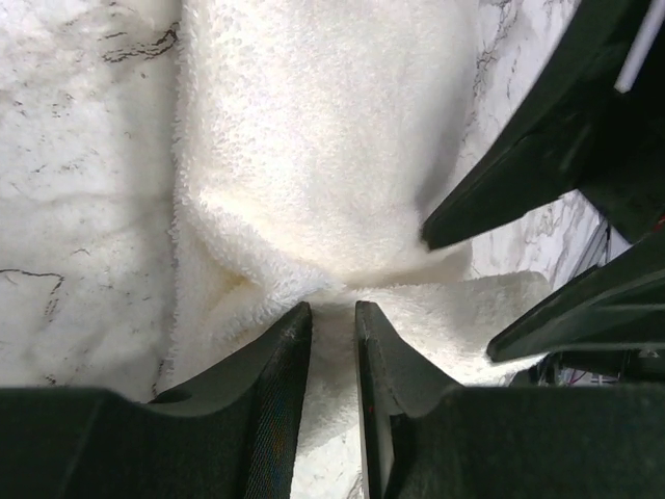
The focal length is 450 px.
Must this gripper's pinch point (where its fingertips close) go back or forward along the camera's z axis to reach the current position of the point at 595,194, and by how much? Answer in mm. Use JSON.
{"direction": "forward", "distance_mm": 36}

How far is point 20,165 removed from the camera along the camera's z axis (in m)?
0.095

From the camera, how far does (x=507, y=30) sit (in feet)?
0.975

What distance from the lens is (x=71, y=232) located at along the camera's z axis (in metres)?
0.104

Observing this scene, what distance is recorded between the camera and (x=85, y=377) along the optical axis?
0.109 meters

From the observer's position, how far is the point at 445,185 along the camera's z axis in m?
0.209

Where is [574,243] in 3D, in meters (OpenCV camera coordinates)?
(0.299, -0.007, 0.541)

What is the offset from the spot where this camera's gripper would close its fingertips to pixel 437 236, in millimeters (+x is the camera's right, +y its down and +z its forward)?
(44, -26, 36)

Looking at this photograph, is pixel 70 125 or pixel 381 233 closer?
pixel 70 125

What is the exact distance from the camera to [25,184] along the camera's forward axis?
0.315ft

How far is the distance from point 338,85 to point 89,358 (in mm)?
104

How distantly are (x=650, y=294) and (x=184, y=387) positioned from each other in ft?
0.463

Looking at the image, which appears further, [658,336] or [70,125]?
[658,336]

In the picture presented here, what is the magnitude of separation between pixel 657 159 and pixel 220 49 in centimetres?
14.9

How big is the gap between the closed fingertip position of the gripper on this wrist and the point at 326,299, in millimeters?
4

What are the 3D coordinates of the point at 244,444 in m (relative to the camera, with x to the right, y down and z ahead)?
(-0.012, 0.027, 0.061)

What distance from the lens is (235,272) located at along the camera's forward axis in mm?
120

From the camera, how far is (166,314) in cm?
12.5

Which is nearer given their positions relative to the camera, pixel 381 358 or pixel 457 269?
pixel 381 358

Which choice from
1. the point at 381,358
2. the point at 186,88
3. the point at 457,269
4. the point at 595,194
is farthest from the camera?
the point at 457,269

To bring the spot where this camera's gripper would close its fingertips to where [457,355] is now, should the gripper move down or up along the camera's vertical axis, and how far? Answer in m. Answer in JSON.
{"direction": "down", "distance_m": 0.019}

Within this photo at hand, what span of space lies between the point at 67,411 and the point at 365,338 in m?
0.079

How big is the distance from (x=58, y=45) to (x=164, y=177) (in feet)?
0.117

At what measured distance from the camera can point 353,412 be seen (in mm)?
162

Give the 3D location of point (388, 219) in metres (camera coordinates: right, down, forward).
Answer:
(0.022, -0.011, 0.174)

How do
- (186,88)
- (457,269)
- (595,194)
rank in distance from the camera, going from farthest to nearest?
(457,269)
(595,194)
(186,88)

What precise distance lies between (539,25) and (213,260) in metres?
0.350
